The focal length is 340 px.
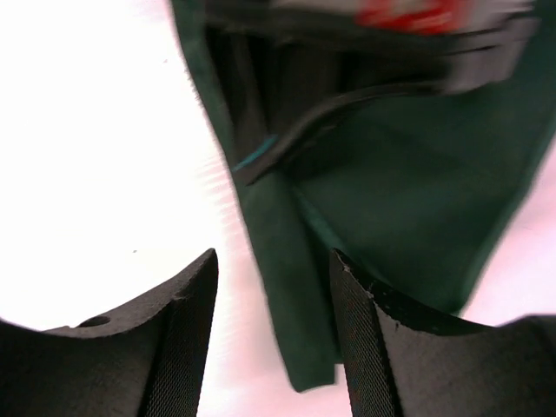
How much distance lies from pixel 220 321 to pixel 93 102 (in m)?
0.14

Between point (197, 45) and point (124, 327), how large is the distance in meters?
0.16

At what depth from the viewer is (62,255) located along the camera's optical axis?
0.638 ft

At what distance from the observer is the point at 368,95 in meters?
0.10

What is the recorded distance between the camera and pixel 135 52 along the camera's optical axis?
0.607ft

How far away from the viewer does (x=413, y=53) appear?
3.04 inches

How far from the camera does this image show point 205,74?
18.3 centimetres

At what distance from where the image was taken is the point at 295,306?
0.18 m

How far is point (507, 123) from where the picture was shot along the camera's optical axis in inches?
7.73

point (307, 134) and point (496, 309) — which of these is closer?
point (307, 134)

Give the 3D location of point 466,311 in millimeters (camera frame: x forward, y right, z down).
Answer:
(208, 117, 63)

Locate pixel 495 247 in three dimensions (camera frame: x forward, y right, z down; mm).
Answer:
(205, 134, 23)

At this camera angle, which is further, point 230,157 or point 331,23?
point 230,157

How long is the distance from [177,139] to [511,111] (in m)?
0.19

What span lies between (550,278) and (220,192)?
20.9 centimetres

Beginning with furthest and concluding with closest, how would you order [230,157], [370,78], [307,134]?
1. [230,157]
2. [307,134]
3. [370,78]

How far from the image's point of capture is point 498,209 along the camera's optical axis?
0.20 meters

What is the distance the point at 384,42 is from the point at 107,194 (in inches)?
6.65

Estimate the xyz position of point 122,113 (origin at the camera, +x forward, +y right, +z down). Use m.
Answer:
(0.188, -0.086, -0.054)

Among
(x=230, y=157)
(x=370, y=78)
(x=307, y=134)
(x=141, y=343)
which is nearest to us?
(x=141, y=343)

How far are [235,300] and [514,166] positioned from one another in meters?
0.18

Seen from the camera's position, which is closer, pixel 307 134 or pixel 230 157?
pixel 307 134

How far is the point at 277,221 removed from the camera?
0.18 m
